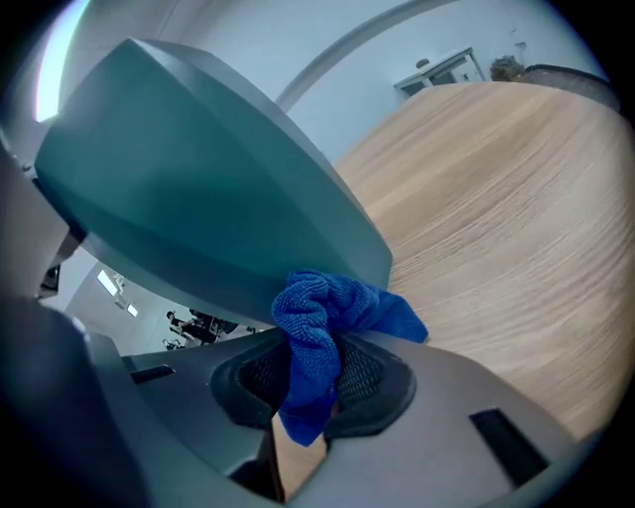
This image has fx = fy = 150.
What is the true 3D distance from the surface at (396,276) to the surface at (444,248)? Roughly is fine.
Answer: Roughly 6 centimeters in a straight line.
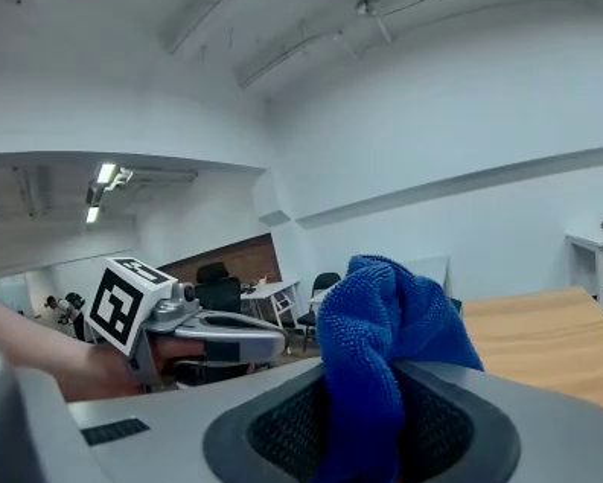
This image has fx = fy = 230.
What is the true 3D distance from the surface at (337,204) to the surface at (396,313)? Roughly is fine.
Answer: Roughly 254 centimeters in a straight line.
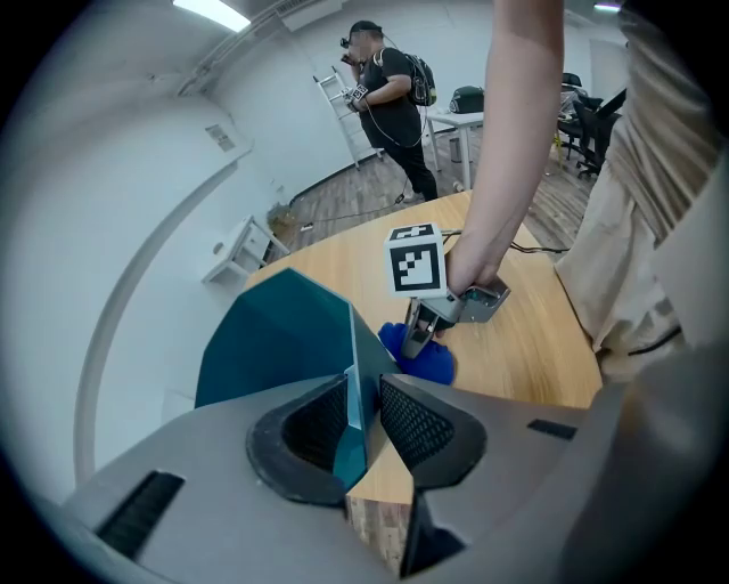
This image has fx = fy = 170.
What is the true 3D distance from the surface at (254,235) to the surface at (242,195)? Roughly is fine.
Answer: Roughly 77 centimeters in a straight line.
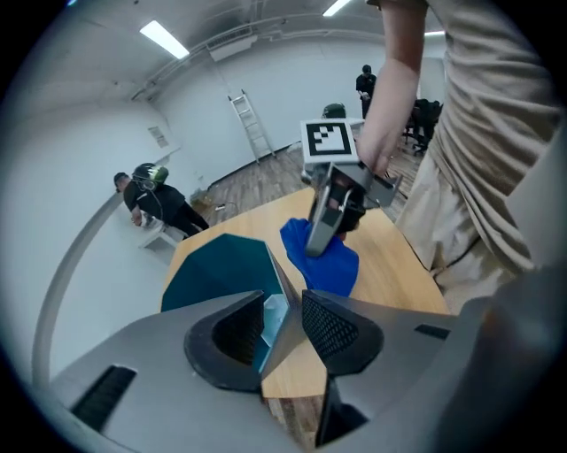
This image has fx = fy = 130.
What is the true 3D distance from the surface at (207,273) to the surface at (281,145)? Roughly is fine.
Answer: Roughly 411 centimeters in a straight line.
